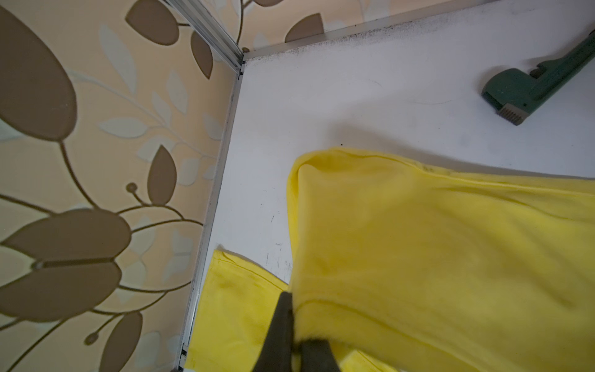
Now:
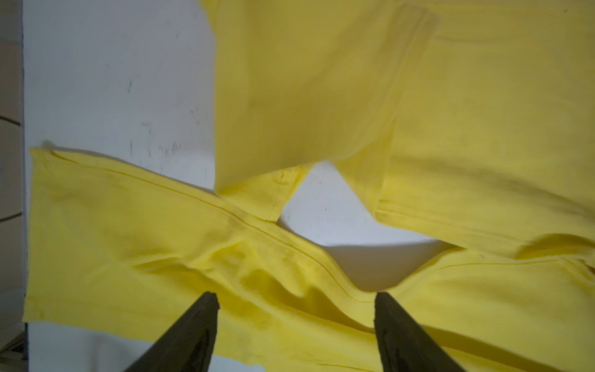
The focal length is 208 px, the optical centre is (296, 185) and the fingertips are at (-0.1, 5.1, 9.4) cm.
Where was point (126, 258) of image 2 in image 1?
[257, 344]
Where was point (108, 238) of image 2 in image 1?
[246, 322]
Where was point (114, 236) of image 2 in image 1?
[250, 322]
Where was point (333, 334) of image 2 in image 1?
out of view
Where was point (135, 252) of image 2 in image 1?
[262, 339]
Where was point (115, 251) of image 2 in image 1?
[250, 334]
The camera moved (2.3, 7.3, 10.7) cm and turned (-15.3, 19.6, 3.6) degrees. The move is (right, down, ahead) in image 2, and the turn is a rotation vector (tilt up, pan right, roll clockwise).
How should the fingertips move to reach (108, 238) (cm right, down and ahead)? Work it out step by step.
Same point in image 1: (246, 322)
Lens distortion: small
With the camera's turn undone = (246, 322) rotated by (15.3, -19.6, -3.6) degrees = (181, 270)
Parallax in x = 181 - 108 = 73 px
Pixels from centre = 181 - 296 = -115 px
Depth = (focal length * move right - pixels from centre * move ahead) / parallax = (208 * 2.3 - (-115) * 10.7) / 73 = (478.4 - (-1230.5)) / 73 = 1708.9 / 73 = 23.4 cm
Right of the camera: about -21.2 cm
Down from the camera: about 5.5 cm
Offset = (right, down, depth) - fingertips = (-21.2, 5.5, 23.4) - (-0.1, 5.1, 9.4) = (-21.1, 0.4, 14.0) cm
Between the fingers? no
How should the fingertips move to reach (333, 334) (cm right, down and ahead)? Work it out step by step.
Same point in image 1: out of view, so can't triangulate
Depth: about 21.5 cm
Right of the camera: about 3.8 cm
Down from the camera: about 14.4 cm
Offset = (right, down, depth) - fingertips = (3.8, 14.4, 21.5) - (-0.1, 5.1, 9.4) = (3.9, 9.3, 12.1) cm
Between the fingers? no
